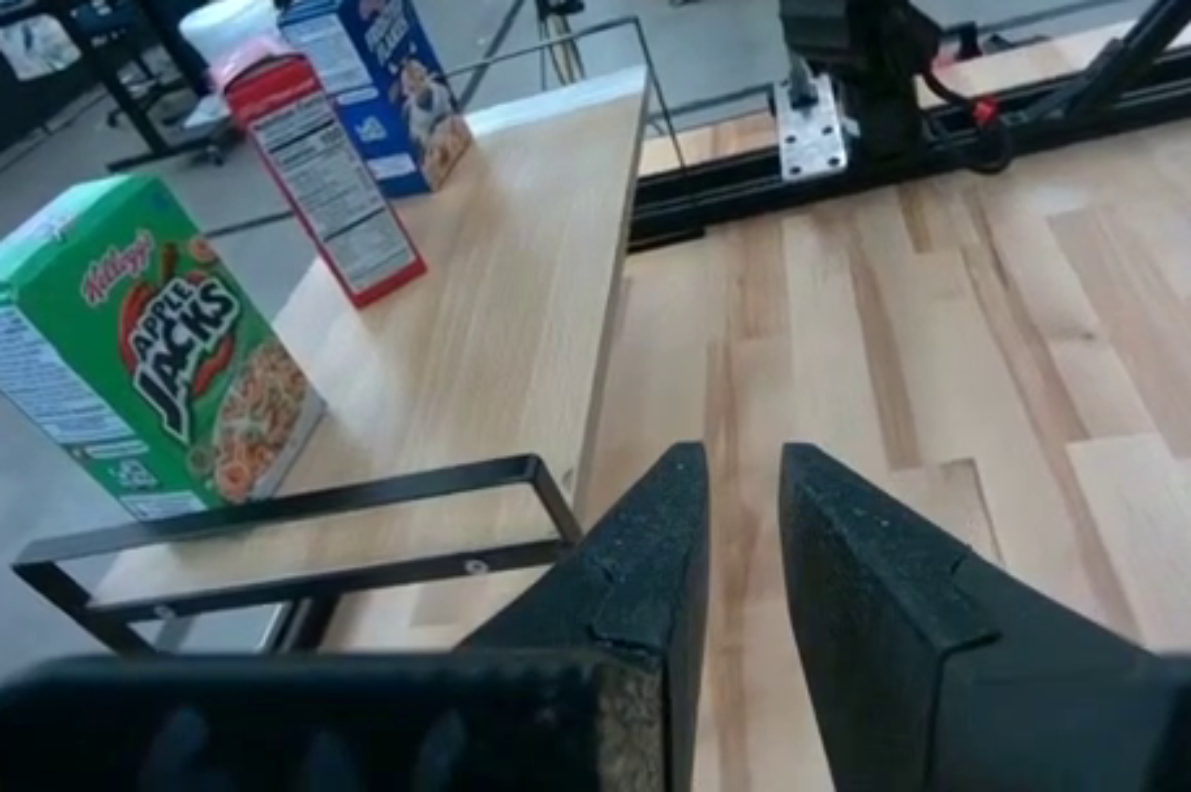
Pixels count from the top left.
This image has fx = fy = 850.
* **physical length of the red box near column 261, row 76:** 13 centimetres
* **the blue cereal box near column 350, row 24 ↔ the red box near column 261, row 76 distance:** 11 centimetres
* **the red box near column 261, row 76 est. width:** 4 centimetres
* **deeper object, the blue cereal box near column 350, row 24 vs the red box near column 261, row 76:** the blue cereal box
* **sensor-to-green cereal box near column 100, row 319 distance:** 27 centimetres
